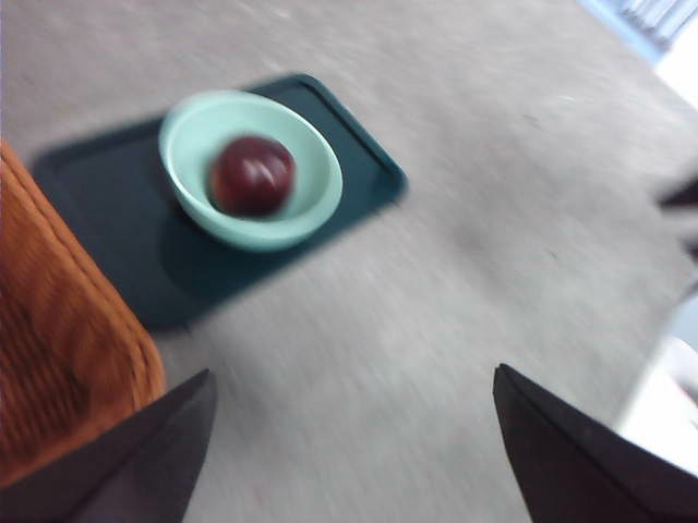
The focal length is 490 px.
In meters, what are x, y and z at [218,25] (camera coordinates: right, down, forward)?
(-0.136, -0.233, 0.489)

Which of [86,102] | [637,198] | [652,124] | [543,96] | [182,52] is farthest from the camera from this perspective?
[652,124]

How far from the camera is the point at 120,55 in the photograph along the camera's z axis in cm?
42.7

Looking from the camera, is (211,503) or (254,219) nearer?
(211,503)

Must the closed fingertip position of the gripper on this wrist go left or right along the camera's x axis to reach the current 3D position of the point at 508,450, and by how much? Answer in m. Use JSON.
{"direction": "right", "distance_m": 0.033}

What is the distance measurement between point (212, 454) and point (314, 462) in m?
0.063

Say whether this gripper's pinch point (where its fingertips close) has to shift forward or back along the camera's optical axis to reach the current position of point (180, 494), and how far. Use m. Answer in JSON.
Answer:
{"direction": "back", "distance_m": 0.020}

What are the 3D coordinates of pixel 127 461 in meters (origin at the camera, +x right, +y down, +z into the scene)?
(-0.038, 0.033, 0.083)

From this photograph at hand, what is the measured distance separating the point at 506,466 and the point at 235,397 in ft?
0.653

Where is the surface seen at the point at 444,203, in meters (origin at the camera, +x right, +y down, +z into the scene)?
(0.083, -0.057, 0.474)

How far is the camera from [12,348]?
0.282 m

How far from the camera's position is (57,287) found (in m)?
0.270

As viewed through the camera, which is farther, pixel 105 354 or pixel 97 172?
pixel 97 172

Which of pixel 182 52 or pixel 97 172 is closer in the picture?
pixel 97 172

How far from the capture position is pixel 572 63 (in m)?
0.707

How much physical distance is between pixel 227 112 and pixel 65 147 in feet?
0.385

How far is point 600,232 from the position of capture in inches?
21.00

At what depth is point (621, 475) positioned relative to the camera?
7.5 cm

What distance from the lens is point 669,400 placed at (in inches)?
17.24

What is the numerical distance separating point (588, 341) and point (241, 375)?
30.8 cm

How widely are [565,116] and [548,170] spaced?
11.8cm

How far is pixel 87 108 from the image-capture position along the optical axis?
0.388 meters

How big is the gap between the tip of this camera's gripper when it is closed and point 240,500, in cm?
21.1

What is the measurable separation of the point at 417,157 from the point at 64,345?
345 millimetres

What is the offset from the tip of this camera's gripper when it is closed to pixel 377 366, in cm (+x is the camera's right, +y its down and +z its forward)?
(1.4, 4.7, 24.0)

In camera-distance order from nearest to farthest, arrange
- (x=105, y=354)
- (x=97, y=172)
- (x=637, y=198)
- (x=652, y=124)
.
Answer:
(x=105, y=354) → (x=97, y=172) → (x=637, y=198) → (x=652, y=124)

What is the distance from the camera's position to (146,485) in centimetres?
8.9
